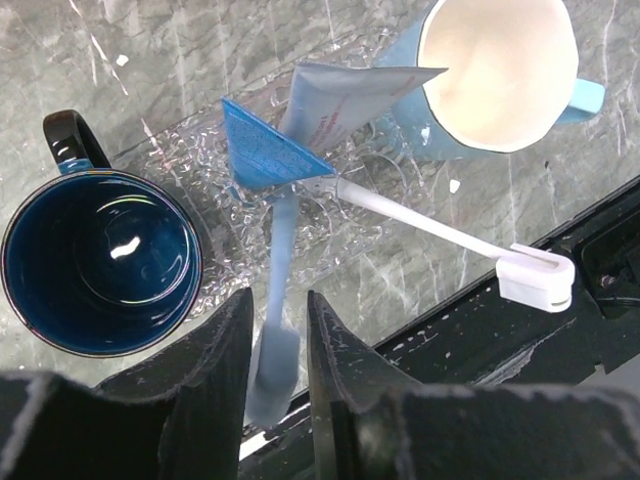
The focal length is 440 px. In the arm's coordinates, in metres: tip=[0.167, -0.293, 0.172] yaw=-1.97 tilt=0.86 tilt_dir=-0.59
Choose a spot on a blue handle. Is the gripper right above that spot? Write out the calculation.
Blue handle: at (587, 99)
Going straight down, the gripper lands at: (239, 263)
Error right in the picture ~ 0.168 m
Error up in the picture ~ 0.093 m
Picture right, in the arm's axes = (cos(yaw), sin(yaw)) = (cos(-1.97), sin(-1.97)) = (-0.389, -0.921)
Picture up, in the arm's axes = (-sin(yaw), cos(yaw)) = (0.921, -0.389)
Move = error right * picture right + error up * picture up = 0.168 * (-0.389, -0.921) + 0.093 * (0.921, -0.389) = (0.020, -0.191) m
Goal = tip + move = (0.167, -0.293) + (0.020, -0.191) = (0.187, -0.484) m
Distance to move = sqrt(0.020**2 + (-0.191)**2) = 0.192 m
Lined up (within 0.02 m)? 0.192 >= 0.02, so no
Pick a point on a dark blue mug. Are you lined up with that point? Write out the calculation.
Dark blue mug: at (102, 256)
Going straight down, the gripper lands at: (239, 263)
Error right in the picture ~ -0.086 m
Error up in the picture ~ 0.006 m
Picture right, in the arm's axes = (cos(yaw), sin(yaw)) = (cos(-1.97), sin(-1.97)) = (-0.389, -0.921)
Picture up, in the arm's axes = (-sin(yaw), cos(yaw)) = (0.921, -0.389)
Move = error right * picture right + error up * picture up = -0.086 * (-0.389, -0.921) + 0.006 * (0.921, -0.389) = (0.039, 0.077) m
Goal = tip + move = (0.167, -0.293) + (0.039, 0.077) = (0.206, -0.216) m
Distance to move = sqrt(0.039**2 + 0.077**2) = 0.086 m
Lined up (within 0.02 m)? 0.086 >= 0.02, so no
